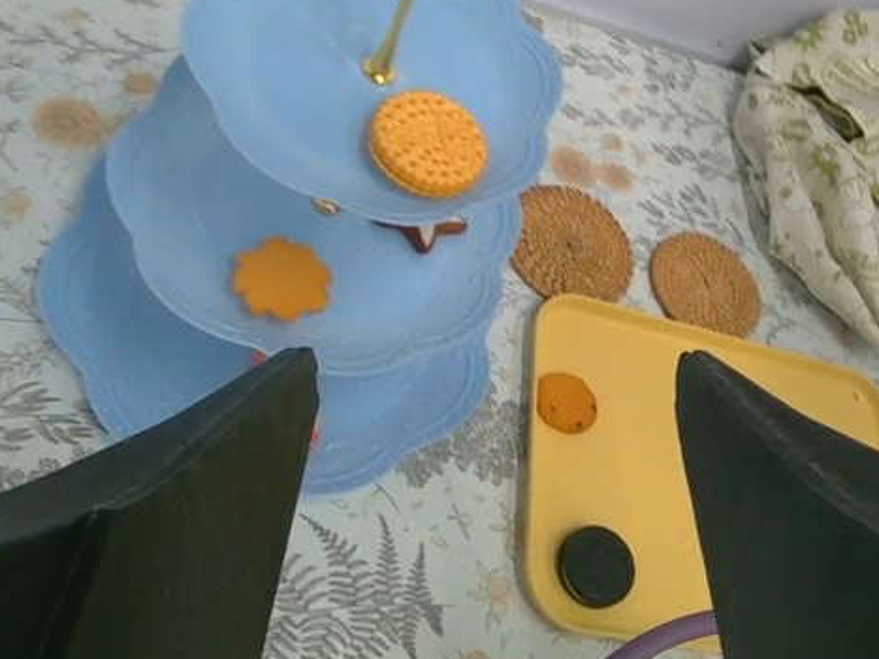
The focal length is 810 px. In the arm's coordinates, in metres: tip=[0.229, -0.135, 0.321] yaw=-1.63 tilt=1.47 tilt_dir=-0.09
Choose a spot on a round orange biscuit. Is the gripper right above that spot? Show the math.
Round orange biscuit: pixel (428, 142)
Where the gripper would land: (258, 641)
Error right in the picture ≈ 0.010 m
Error up in the picture ≈ 0.149 m
Picture right, in the arm's axes = (cos(yaw), sin(yaw)) = (cos(-1.63), sin(-1.63)) = (-0.059, -0.998)
Picture up, in the arm's axes = (-sin(yaw), cos(yaw)) = (0.998, -0.059)
Move = error right × picture right + error up × picture up = 0.010 × (-0.059, -0.998) + 0.149 × (0.998, -0.059) = (0.148, -0.019) m
Target = tip + move = (0.229, -0.135) + (0.148, -0.019) = (0.377, -0.154) m
Distance to move = √(0.148² + (-0.019)²) = 0.149 m
Lined up (within 0.02 m)? 0.149 ≥ 0.02, so no
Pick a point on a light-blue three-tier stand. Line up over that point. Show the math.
Light-blue three-tier stand: pixel (273, 32)
Where the gripper would land: (258, 641)
Error right in the picture ≈ -0.056 m
Error up in the picture ≈ 0.194 m
Picture right, in the arm's axes = (cos(yaw), sin(yaw)) = (cos(-1.63), sin(-1.63)) = (-0.059, -0.998)
Picture up, in the arm's axes = (-sin(yaw), cos(yaw)) = (0.998, -0.059)
Move = error right × picture right + error up × picture up = -0.056 × (-0.059, -0.998) + 0.194 × (0.998, -0.059) = (0.197, 0.044) m
Target = tip + move = (0.229, -0.135) + (0.197, 0.044) = (0.426, -0.091) m
Distance to move = √(0.197² + 0.044²) = 0.202 m
Lined up already (within 0.02 m)? 0.202 ≥ 0.02, so no
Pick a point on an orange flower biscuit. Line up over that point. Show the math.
Orange flower biscuit: pixel (281, 277)
Where the gripper would land: (258, 641)
Error right in the picture ≈ -0.029 m, ignoring height (the point only appears right of the landing spot because of the viewpoint)
Error up in the picture ≈ 0.134 m
Picture right, in the arm's axes = (cos(yaw), sin(yaw)) = (cos(-1.63), sin(-1.63)) = (-0.059, -0.998)
Picture up, in the arm's axes = (-sin(yaw), cos(yaw)) = (0.998, -0.059)
Move = error right × picture right + error up × picture up = -0.029 × (-0.059, -0.998) + 0.134 × (0.998, -0.059) = (0.135, 0.021) m
Target = tip + move = (0.229, -0.135) + (0.135, 0.021) = (0.364, -0.114) m
Distance to move = √(0.135² + 0.021²) = 0.137 m
Lined up already (within 0.02 m)? 0.137 ≥ 0.02, so no
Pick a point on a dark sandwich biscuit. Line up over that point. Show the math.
Dark sandwich biscuit: pixel (595, 565)
Where the gripper would land: (258, 641)
Error right in the picture ≈ 0.180 m
Error up in the picture ≈ 0.051 m
Picture right, in the arm's axes = (cos(yaw), sin(yaw)) = (cos(-1.63), sin(-1.63)) = (-0.059, -0.998)
Picture up, in the arm's axes = (-sin(yaw), cos(yaw)) = (0.998, -0.059)
Move = error right × picture right + error up × picture up = 0.180 × (-0.059, -0.998) + 0.051 × (0.998, -0.059) = (0.040, -0.183) m
Target = tip + move = (0.229, -0.135) + (0.040, -0.183) = (0.269, -0.318) m
Distance to move = √(0.040² + (-0.183)²) = 0.187 m
Lined up already (within 0.02 m)? 0.187 ≥ 0.02, so no
